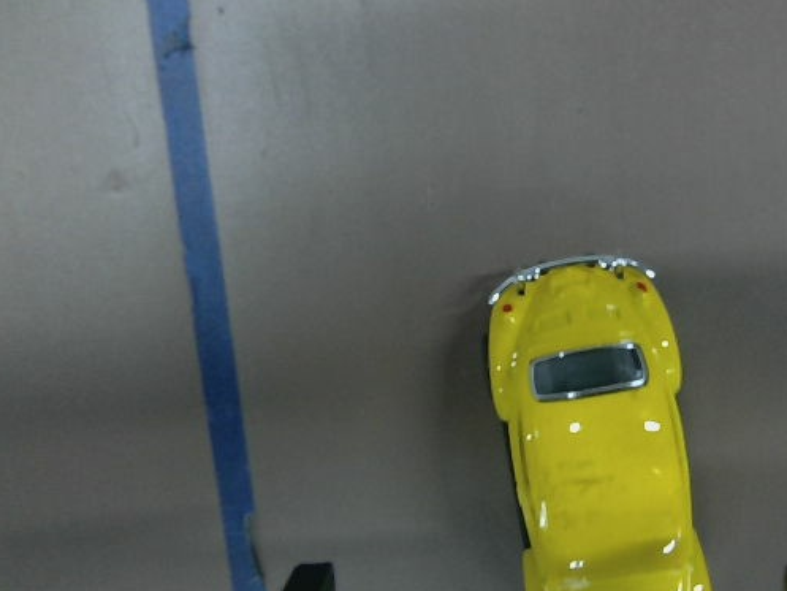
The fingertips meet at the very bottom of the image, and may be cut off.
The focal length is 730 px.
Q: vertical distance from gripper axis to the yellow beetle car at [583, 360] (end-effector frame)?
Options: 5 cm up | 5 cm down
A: 5 cm up
